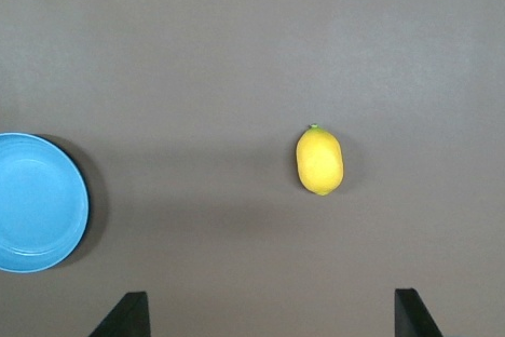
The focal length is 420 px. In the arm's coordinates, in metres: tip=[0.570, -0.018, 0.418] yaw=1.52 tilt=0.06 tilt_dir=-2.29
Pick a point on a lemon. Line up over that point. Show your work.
Lemon: pixel (317, 151)
Where the gripper would land: (302, 165)
Gap right in the image ~ 0.020 m
Gap up in the image ~ 0.019 m
Image right, in the arm's axes = (cos(yaw), sin(yaw)) = (cos(1.52), sin(1.52)) = (0.051, 0.999)
Image up, in the arm's axes = (-sin(yaw), cos(yaw)) = (-0.999, 0.051)
Move = gap right * image right + gap up * image up = 0.020 * (0.051, 0.999) + 0.019 * (-0.999, 0.051) = (-0.018, 0.021) m
Target = tip + move = (0.570, -0.018) + (-0.018, 0.021) = (0.552, 0.003) m
Distance to move = sqrt((-0.018)**2 + 0.021**2) = 0.028 m
Already lined up (within 0.02 m)? 0.028 >= 0.02, so no
